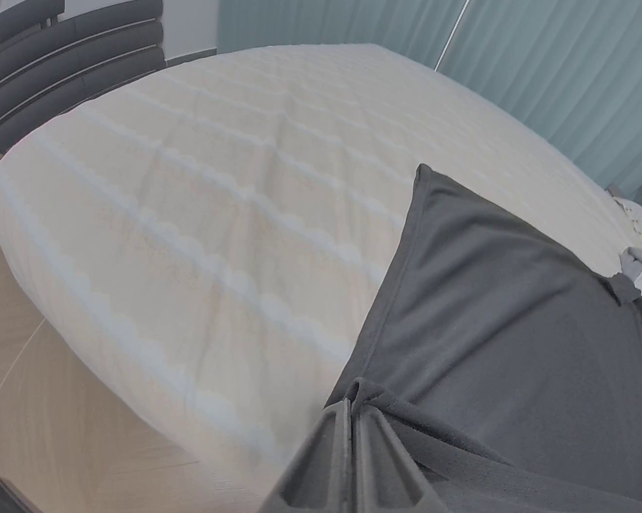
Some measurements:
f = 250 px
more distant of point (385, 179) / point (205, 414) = point (385, 179)
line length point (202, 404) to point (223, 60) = 64 cm
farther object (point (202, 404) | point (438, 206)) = point (438, 206)
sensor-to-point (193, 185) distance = 23 cm
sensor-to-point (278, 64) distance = 51 cm
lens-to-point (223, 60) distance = 47 cm
